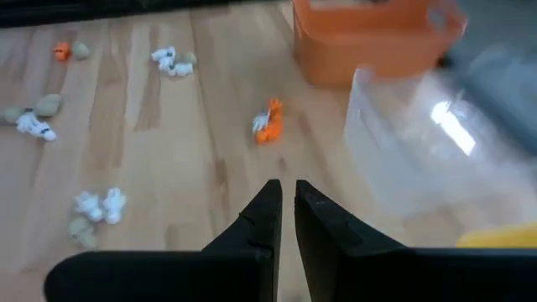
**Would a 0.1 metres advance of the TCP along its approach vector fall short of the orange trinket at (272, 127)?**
yes

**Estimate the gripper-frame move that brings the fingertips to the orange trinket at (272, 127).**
left: 0.005 metres; down: 0.033 metres; forward: 0.212 metres

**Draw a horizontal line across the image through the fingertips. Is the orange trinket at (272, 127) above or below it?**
above

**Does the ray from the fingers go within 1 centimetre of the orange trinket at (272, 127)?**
no

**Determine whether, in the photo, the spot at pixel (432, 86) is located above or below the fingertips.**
above

